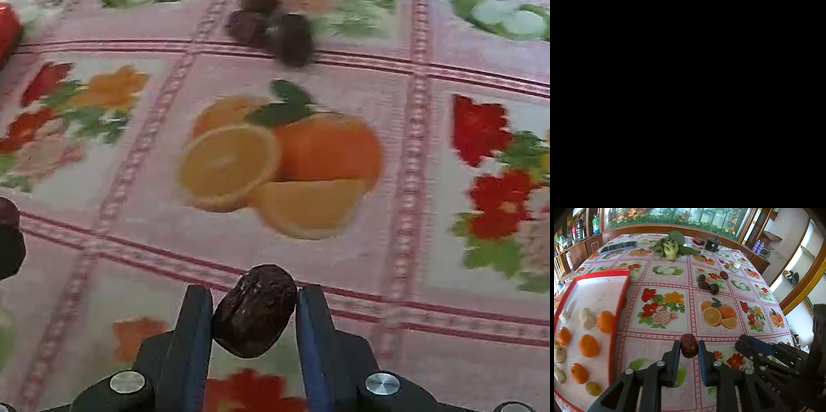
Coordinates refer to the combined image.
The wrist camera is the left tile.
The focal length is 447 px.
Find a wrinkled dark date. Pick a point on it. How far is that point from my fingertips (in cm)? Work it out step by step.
Where the fingertips would meet: at (252, 306), depth ≈ 12.9 cm
Wrinkled dark date: at (256, 310), depth ≈ 11.4 cm
Forward = object depth - fingertip depth = 11.4 - 12.9 = -1.5 cm
Right of the fingertips ≈ 0.1 cm
Down from the fingertips ≈ -0.3 cm
Straight-line distance = √(forward² + right² + down²) = √((-1.5)² + 0.1² + (-0.3)²) = 1.5 cm
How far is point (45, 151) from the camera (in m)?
0.22
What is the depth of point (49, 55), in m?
0.27
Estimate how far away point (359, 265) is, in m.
0.16
